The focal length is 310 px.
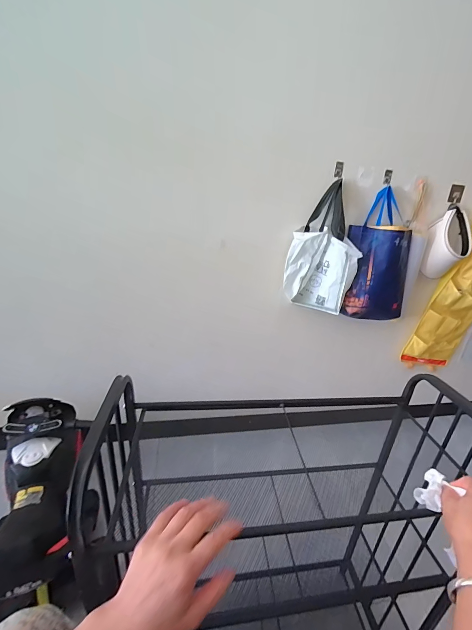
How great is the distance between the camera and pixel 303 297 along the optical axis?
48.52 inches

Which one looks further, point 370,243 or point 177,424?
point 177,424

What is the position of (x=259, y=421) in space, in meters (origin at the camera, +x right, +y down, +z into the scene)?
(0.129, 0.542, 1.460)

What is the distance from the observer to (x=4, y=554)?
0.651m

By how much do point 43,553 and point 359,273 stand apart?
1.246 metres

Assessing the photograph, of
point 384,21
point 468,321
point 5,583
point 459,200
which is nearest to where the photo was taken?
point 5,583

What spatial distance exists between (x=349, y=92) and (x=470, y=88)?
46.7 cm

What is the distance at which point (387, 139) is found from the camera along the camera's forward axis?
1172mm

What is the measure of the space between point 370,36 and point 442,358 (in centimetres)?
137.4

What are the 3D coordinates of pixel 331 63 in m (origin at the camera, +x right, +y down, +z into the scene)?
(0.326, -0.803, 1.082)

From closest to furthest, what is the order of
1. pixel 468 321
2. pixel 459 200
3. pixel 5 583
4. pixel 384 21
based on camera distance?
1. pixel 5 583
2. pixel 384 21
3. pixel 459 200
4. pixel 468 321

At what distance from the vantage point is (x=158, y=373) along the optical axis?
6.860ft

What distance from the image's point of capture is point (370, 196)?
119.1 cm

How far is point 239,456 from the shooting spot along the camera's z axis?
142.6 centimetres

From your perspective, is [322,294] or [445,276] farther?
[445,276]

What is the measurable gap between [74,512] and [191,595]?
5.69 inches

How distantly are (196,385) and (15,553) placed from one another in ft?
4.917

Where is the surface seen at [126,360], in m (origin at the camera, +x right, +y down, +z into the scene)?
(-0.662, 0.311, 1.970)

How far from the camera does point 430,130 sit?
1171mm

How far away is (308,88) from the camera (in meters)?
1.098

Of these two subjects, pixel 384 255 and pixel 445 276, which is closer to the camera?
pixel 384 255

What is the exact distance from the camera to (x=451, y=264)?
1.273m

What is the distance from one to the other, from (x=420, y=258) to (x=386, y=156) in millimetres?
407
